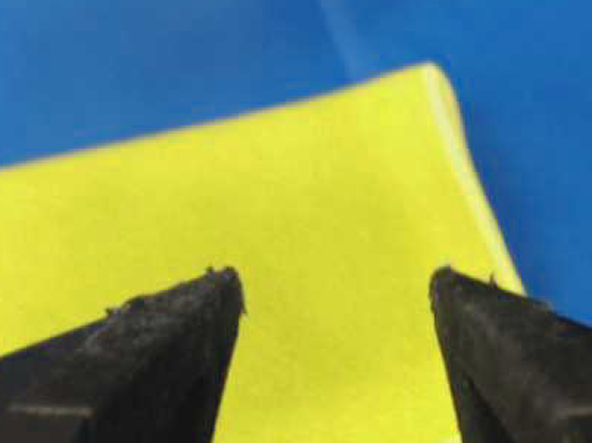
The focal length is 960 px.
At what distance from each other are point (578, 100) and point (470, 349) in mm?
273

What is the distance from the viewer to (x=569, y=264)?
1.139ft

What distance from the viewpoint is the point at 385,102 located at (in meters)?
0.375

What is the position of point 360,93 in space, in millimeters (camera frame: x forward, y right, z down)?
(378, 25, -50)

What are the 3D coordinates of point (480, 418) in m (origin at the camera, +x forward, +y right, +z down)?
(0.136, 0.027, 0.028)

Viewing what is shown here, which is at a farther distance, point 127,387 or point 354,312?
point 354,312

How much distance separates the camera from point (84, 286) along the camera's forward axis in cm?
33.5

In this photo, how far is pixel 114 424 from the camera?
9.8 cm

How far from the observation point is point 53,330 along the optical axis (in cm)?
32.7

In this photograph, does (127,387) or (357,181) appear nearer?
(127,387)

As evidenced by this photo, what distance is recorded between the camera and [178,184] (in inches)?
14.07

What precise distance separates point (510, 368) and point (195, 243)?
0.243 metres

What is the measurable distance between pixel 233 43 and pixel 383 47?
0.061 m

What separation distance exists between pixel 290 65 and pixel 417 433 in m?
0.157

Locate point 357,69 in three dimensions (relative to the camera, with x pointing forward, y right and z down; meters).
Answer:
(0.387, 0.025, -0.061)

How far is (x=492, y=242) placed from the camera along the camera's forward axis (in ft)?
1.128

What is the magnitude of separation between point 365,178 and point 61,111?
12.0 cm

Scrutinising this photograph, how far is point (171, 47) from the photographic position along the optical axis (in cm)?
39.0

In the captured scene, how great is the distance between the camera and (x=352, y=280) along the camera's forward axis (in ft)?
1.123

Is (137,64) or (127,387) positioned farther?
(137,64)

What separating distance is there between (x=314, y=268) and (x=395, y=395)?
0.055 meters
